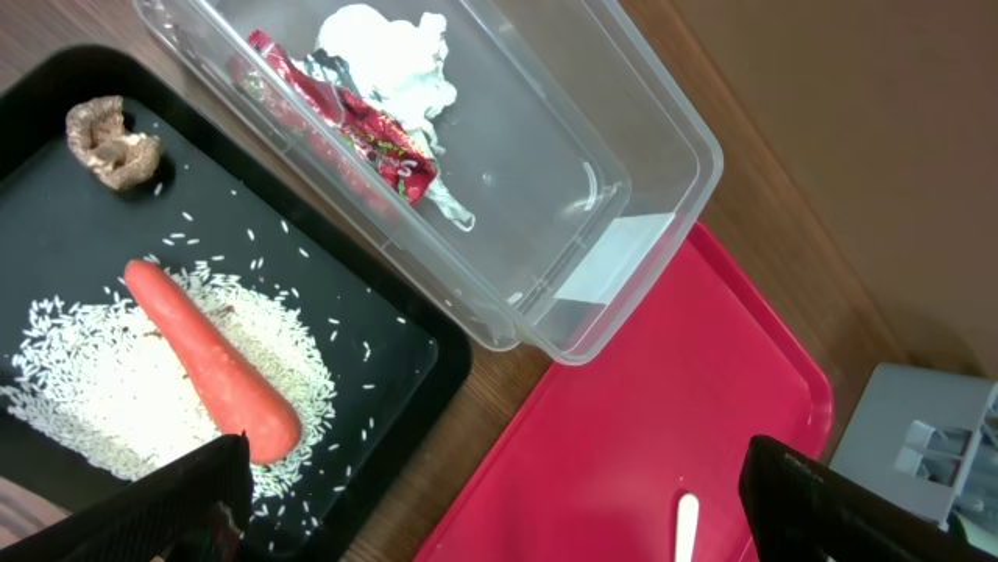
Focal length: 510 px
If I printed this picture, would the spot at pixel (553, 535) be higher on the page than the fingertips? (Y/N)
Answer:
N
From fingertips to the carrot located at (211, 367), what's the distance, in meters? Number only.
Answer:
0.230
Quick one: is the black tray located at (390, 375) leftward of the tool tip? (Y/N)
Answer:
Y
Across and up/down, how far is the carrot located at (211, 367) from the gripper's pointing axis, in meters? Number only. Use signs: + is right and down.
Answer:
-0.153, 0.085
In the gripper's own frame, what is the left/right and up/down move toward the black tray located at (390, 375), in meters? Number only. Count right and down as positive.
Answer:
-0.073, 0.132
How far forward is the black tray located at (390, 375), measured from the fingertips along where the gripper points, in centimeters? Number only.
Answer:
20.5
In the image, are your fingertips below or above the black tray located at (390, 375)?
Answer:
below
